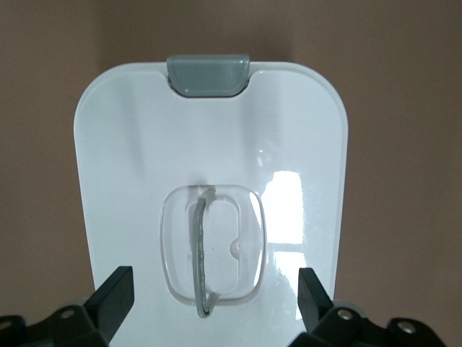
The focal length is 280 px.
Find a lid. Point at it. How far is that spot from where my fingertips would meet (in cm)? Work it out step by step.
Where the fingertips would meet: pixel (215, 282), depth ≈ 16.4 cm
Lid: pixel (212, 193), depth ≈ 24.7 cm
Forward = object depth - fingertip depth = 24.7 - 16.4 = 8.3 cm
Right of the fingertips ≈ -0.8 cm
Down from the fingertips ≈ -4.7 cm
Total distance = sqrt(forward^2 + right^2 + down^2) = sqrt(8.3^2 + (-0.8)^2 + (-4.7)^2) = 9.6 cm
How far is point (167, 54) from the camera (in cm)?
36.2
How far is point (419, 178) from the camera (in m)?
0.404
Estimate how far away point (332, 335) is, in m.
0.091
